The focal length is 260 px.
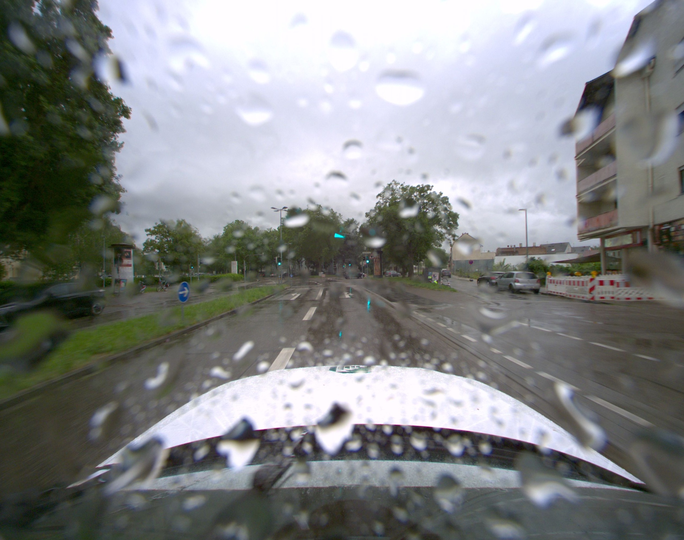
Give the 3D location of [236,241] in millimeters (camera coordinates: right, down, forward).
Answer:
(-27731, -6608, 64147)

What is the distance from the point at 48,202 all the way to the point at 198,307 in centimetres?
1159

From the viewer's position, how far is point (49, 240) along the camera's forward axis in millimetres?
13123

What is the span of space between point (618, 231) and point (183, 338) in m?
24.3

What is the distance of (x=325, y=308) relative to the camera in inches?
408

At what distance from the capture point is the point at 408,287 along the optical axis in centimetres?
2049

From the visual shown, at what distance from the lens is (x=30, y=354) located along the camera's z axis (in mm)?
4470

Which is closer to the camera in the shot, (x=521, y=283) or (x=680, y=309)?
(x=680, y=309)

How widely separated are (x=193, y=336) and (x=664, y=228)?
2150cm

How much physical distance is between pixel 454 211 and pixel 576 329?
2228 centimetres

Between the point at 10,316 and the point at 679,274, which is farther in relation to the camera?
the point at 679,274

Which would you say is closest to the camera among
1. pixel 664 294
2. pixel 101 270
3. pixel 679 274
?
pixel 664 294

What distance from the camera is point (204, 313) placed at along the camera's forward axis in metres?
8.68

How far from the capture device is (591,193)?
1746cm

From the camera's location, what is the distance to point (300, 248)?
223ft

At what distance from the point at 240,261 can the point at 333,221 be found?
87.0 feet

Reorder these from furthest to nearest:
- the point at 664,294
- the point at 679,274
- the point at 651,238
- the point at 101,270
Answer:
the point at 101,270 → the point at 651,238 → the point at 679,274 → the point at 664,294

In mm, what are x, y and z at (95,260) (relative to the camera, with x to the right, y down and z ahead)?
(-35834, -1156, 36463)

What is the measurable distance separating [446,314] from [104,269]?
1837 inches

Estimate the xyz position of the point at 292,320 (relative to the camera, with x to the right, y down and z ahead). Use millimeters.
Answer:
(-1689, 1611, 7991)

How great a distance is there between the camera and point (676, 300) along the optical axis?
36.6 ft

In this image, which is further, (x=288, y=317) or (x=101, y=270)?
(x=101, y=270)

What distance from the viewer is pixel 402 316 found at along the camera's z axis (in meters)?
8.37
